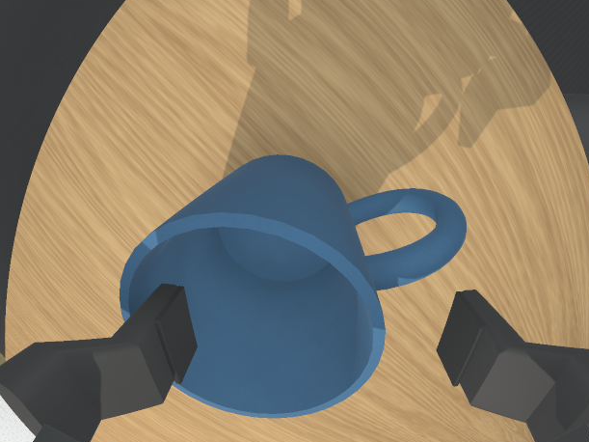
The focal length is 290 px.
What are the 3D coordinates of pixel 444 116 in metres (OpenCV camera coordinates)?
(0.074, -0.052, 0.122)

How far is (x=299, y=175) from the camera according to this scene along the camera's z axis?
0.321ft

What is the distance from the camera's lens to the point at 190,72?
0.405 ft

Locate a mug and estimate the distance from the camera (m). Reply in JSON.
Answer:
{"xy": [279, 290], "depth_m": 0.148}

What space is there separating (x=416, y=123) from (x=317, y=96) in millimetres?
50

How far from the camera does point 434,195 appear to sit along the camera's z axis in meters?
0.093

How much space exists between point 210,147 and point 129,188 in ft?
0.189

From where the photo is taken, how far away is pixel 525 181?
12.8cm

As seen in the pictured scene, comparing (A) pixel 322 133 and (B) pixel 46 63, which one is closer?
(A) pixel 322 133

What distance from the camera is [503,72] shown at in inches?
4.30

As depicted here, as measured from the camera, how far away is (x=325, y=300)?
12.3cm

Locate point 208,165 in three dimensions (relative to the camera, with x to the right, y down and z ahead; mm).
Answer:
(-44, -28, 140)

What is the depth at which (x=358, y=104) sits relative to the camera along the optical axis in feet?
0.408

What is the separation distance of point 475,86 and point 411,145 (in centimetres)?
4.9

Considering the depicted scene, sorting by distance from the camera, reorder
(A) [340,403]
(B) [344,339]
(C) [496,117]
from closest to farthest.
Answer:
1. (B) [344,339]
2. (C) [496,117]
3. (A) [340,403]

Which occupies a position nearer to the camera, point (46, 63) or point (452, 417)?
point (452, 417)

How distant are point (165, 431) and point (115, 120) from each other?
1.088 feet

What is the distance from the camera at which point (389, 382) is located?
18.8 cm
